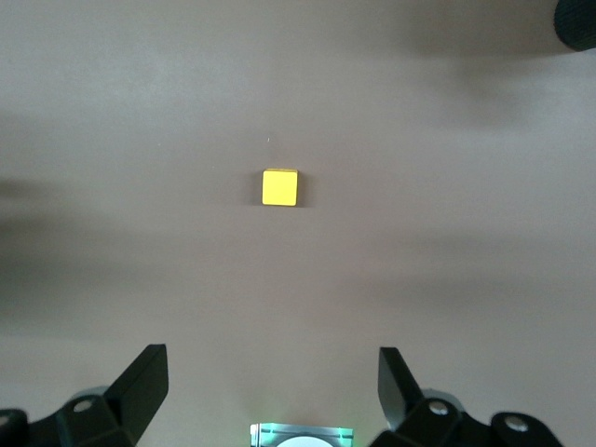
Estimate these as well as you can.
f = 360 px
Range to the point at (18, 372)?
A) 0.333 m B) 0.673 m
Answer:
B) 0.673 m
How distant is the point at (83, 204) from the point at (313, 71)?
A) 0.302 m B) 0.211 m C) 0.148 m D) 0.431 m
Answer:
D) 0.431 m
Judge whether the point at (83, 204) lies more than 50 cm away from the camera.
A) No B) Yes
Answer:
B) Yes
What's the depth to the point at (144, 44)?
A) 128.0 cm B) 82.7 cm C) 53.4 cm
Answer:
C) 53.4 cm
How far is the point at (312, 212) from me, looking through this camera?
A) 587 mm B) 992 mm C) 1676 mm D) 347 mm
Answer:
A) 587 mm
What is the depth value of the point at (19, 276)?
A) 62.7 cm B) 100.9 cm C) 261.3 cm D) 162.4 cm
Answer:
A) 62.7 cm
